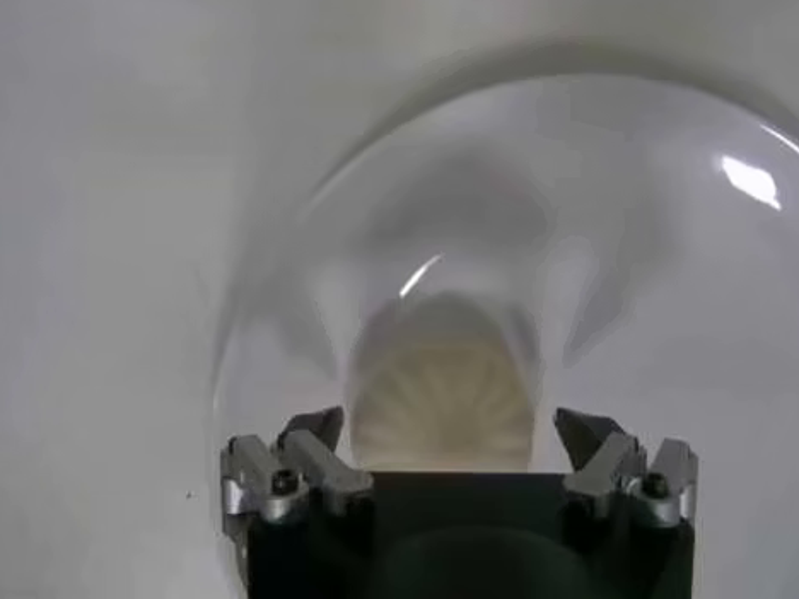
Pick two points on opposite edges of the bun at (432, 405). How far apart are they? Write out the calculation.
Real size ≈ 7.8 cm
Opposite edges: (354, 405), (530, 405)
Size in the image = 530 − 354 = 176 px
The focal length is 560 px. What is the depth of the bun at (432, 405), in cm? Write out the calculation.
Distance = focal length × real size ÷ size in the image = 560 × 7.8 ÷ 176 = 24.8 cm
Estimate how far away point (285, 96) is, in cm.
23.5
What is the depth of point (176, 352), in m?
0.24
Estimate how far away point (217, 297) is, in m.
0.24
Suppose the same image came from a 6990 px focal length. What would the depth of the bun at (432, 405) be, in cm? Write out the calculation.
Distance = focal length × real size ÷ size in the image = 6990 × 7.8 ÷ 176 = 309.8 cm
